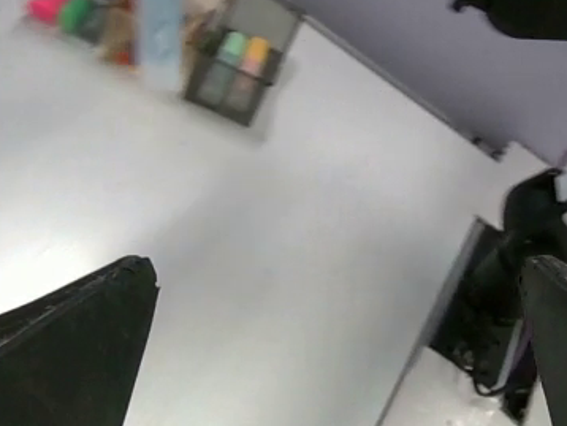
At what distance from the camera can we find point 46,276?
0.459 m

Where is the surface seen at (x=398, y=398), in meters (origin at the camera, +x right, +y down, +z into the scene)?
(0.094, 0.151, 0.501)

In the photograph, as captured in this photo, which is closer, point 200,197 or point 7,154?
point 7,154

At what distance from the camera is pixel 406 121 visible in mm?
752

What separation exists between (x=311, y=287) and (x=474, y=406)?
175 mm

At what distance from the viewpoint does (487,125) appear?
82.1cm

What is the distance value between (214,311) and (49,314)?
1.265 feet

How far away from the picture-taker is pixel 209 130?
61.3 cm

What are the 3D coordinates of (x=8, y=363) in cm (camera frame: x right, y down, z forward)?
(-4.0, 2.2, 9.6)

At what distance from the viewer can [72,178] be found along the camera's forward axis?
52.0 centimetres

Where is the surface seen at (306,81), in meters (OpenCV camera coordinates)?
(0.028, -0.154, 0.724)

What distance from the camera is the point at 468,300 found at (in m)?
0.594

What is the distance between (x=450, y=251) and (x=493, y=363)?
0.419 ft

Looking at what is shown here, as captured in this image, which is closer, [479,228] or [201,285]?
[201,285]

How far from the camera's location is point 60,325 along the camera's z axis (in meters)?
0.111

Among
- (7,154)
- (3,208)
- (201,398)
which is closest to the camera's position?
(201,398)

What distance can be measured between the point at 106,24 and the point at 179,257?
0.245 metres

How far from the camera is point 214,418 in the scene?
0.439m

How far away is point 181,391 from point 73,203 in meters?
0.173

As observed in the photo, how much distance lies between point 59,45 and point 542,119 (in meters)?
0.576

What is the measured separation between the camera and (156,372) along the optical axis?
17.50 inches

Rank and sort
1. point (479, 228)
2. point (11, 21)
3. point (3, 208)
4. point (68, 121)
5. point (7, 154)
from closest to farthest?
1. point (3, 208)
2. point (7, 154)
3. point (68, 121)
4. point (11, 21)
5. point (479, 228)
